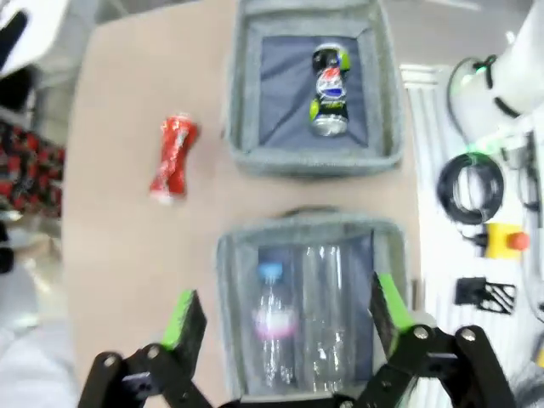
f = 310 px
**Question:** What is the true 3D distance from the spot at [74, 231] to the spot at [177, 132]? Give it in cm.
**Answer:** 26.1

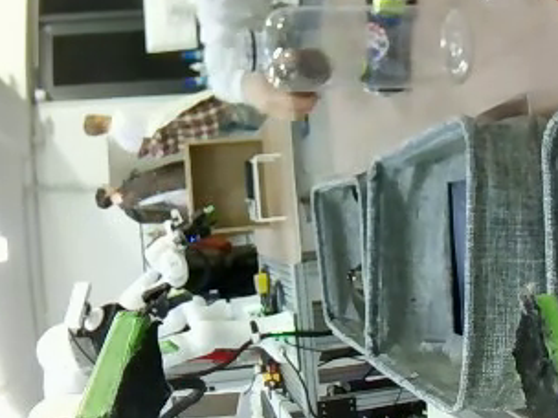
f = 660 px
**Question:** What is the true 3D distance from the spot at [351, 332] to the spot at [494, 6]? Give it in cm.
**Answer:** 51.6

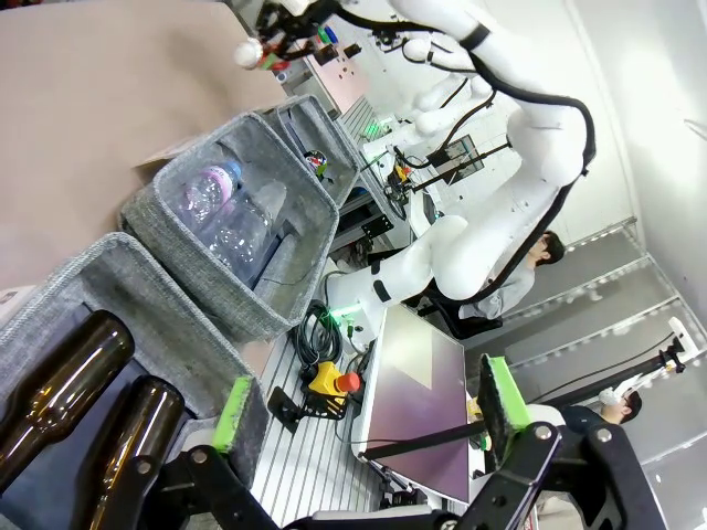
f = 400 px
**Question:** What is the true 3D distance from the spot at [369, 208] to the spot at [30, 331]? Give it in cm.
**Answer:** 208.2

